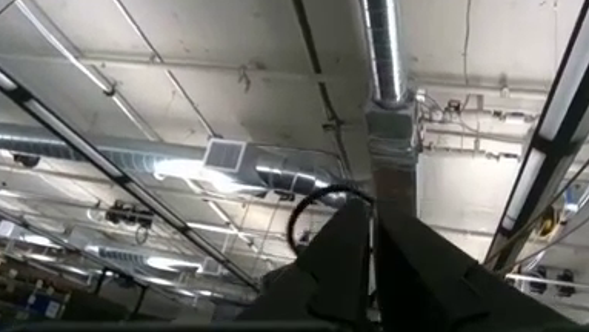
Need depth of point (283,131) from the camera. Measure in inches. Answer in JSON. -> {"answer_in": 142.6}
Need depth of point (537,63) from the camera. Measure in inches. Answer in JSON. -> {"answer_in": 95.2}
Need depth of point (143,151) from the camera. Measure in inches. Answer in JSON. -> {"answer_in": 157.8}
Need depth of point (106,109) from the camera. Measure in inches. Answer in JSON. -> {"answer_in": 155.0}
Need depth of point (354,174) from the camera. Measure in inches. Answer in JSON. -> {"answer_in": 156.2}
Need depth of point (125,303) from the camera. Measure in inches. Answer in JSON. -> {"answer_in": 232.1}
